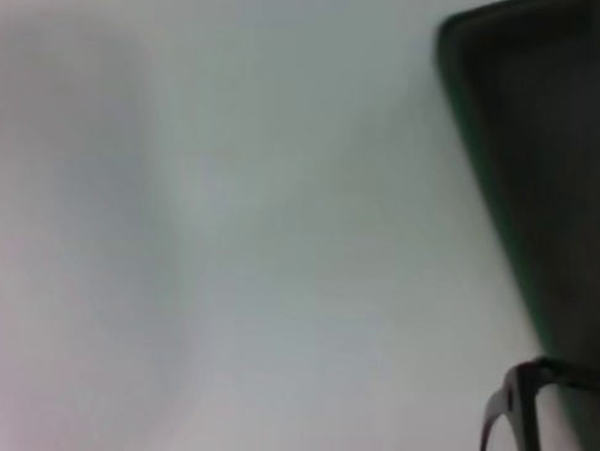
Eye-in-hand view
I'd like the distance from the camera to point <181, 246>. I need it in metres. Approximately 0.243 meters.
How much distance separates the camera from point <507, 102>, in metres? Looks like 0.242 meters.
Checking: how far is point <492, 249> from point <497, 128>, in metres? That's roughly 0.039 meters.
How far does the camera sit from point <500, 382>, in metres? 0.219 meters from the camera.
